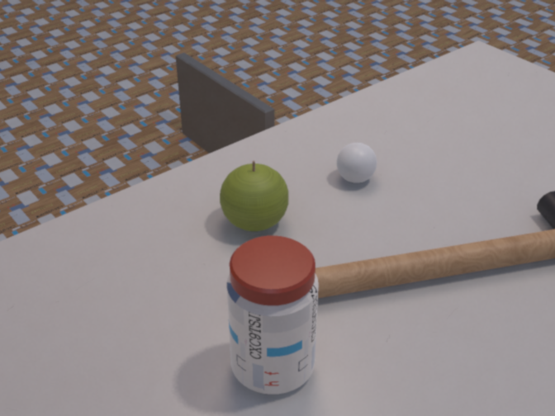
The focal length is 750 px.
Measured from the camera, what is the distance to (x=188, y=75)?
7.810ft

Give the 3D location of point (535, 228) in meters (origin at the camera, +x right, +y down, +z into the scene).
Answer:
(0.238, 0.019, 0.692)

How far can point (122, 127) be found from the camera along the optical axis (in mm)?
2613

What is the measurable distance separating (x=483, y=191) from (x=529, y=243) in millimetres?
110

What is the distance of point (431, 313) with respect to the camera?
23.85 inches

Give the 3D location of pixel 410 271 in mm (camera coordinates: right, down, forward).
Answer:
(109, 53, 617)

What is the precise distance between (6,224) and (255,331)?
1.859 metres

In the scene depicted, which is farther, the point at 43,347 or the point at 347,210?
the point at 347,210

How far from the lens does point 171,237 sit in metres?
0.681

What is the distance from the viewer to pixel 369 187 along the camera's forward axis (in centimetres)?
74.3

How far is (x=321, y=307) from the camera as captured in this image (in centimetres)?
61.1

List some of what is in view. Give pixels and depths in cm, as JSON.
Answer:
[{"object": "jar", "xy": [272, 314], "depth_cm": 48.5}, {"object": "ball", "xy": [356, 163], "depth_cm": 72.2}, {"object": "hammer", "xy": [489, 256], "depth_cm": 63.0}]

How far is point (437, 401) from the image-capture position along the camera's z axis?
0.536m

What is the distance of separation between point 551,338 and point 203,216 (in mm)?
322

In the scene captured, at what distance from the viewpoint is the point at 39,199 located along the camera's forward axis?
2.280 metres

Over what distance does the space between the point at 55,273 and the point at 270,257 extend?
23.5cm

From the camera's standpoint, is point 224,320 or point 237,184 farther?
point 237,184

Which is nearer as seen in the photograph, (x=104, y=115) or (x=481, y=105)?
(x=481, y=105)
